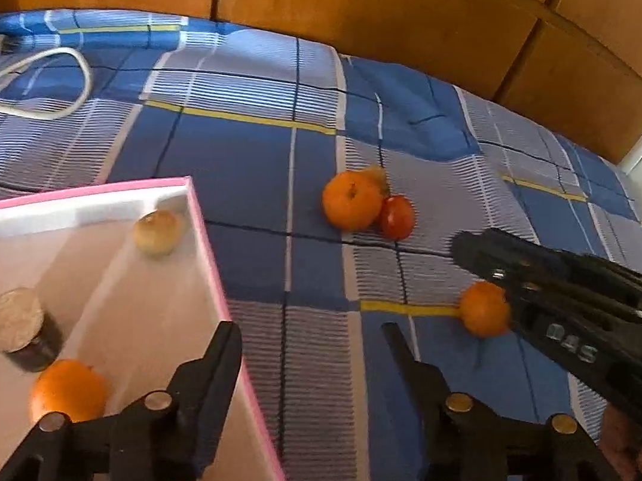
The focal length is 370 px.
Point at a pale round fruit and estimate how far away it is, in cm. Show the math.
Position in the image: (158, 230)
Endpoints: (146, 256), (169, 210)
Apparent size = sqrt((169 - 146)^2 + (256 - 210)^2) = 51 px
Real size: about 2.8 cm
Distance = focal length * real size / apparent size = 370 * 2.8 / 51 = 20.3 cm
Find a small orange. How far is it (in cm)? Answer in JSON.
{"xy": [485, 308], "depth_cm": 20.3}
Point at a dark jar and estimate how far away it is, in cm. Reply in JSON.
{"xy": [26, 329], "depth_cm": 12.6}
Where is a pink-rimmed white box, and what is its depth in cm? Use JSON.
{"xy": [205, 248], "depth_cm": 17.7}
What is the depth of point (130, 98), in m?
0.269
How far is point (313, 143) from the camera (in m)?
0.289
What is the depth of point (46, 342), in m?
0.135
